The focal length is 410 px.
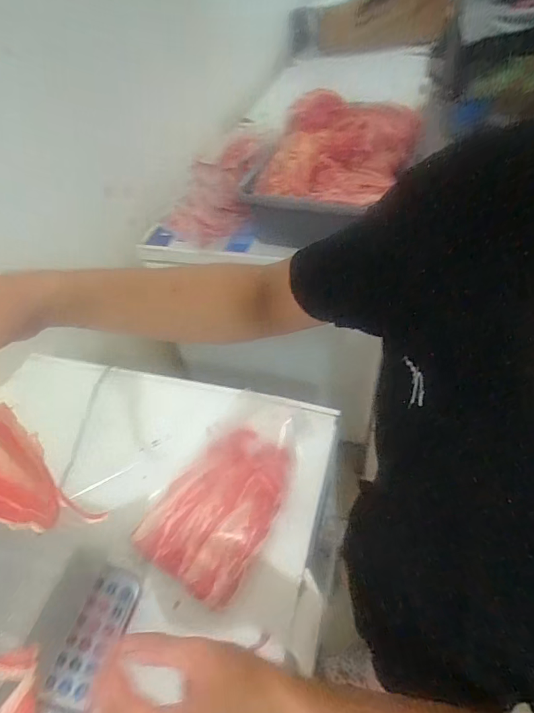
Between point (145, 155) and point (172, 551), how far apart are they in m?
0.901

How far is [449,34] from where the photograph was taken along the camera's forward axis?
1975mm

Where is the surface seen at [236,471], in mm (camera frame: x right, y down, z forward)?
(-45, 170, 610)

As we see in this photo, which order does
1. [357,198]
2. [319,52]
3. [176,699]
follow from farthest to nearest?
[319,52] > [357,198] > [176,699]

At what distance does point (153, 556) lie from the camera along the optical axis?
56.1 cm

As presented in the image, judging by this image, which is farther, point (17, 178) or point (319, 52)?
point (319, 52)

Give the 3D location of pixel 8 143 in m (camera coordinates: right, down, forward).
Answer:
(-0.541, -0.445, 0.866)

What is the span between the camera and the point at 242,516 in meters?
0.566

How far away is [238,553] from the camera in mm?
547

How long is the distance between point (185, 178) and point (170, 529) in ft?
3.230

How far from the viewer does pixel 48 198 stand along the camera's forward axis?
3.329ft

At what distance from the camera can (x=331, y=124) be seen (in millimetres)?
935

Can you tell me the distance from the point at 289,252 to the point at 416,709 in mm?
866

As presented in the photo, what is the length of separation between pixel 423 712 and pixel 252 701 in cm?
16.1

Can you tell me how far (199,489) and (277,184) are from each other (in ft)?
2.278

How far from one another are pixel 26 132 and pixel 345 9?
1.460 m

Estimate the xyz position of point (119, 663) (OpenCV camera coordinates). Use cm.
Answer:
(-11.3, 23.5, 31.7)

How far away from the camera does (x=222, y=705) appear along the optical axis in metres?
0.314

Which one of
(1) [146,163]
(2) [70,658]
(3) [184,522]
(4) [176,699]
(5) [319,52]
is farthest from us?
(5) [319,52]

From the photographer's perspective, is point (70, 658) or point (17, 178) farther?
point (17, 178)

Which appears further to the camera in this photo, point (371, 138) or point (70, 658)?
point (371, 138)

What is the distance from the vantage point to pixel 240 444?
2.151 feet

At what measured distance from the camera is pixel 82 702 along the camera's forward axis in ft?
1.436
